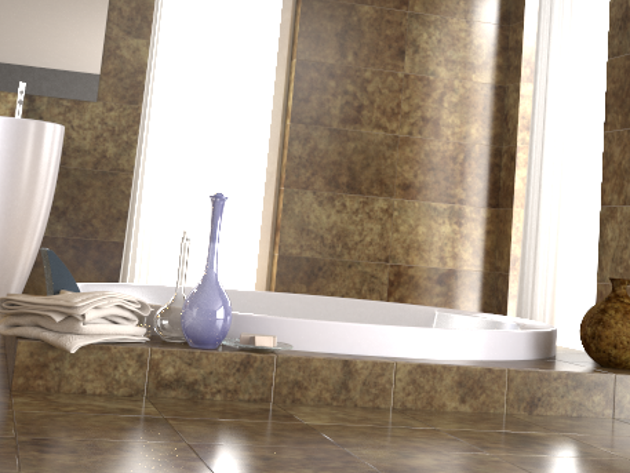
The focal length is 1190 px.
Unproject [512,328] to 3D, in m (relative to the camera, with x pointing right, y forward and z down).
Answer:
(0.72, 4.45, 0.33)

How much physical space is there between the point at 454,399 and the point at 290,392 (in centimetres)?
47

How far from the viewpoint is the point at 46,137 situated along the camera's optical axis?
5.82m

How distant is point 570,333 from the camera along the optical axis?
21.8 ft

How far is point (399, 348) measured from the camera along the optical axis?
3.48m

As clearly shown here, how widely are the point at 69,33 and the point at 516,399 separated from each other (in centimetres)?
368

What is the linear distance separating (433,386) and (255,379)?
0.50 m

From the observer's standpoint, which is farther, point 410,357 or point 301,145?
point 301,145

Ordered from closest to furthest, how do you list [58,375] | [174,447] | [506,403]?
1. [174,447]
2. [58,375]
3. [506,403]

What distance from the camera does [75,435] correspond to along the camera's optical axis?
2509mm

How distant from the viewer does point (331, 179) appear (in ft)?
21.7

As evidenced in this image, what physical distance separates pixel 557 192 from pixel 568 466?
3593 mm

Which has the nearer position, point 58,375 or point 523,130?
point 58,375

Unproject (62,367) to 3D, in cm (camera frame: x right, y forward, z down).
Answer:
(-63, 311, 32)

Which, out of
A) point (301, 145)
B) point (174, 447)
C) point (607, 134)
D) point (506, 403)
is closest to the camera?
point (174, 447)

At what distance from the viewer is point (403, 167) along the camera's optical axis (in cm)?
672

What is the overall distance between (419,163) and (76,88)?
194 cm

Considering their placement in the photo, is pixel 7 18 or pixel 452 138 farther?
pixel 452 138

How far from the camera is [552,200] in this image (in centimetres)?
611

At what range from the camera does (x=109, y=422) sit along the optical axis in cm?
270

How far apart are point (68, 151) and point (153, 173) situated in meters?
0.45

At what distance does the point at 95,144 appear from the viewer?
20.6 ft

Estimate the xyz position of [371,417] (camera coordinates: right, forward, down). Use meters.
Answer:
(0.15, 3.13, 0.45)
